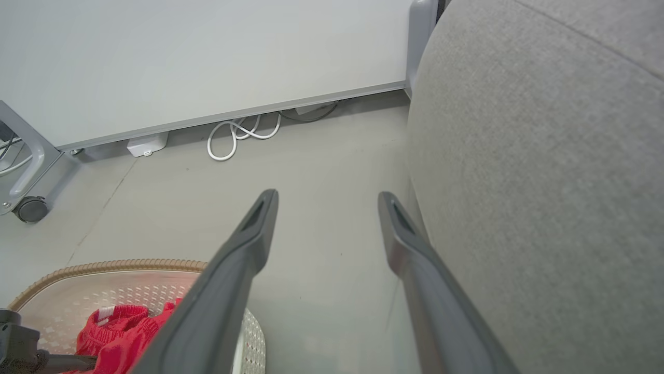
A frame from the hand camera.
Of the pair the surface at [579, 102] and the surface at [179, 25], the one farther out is the surface at [179, 25].
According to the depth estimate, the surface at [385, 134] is 60.0 cm from the camera.
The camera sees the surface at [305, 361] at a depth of 33.2 cm.
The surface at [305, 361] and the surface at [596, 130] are 37.5 cm apart.
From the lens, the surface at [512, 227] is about 13.3 cm away.
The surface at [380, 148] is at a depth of 57.2 cm.
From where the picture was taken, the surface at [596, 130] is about 9.6 cm away.
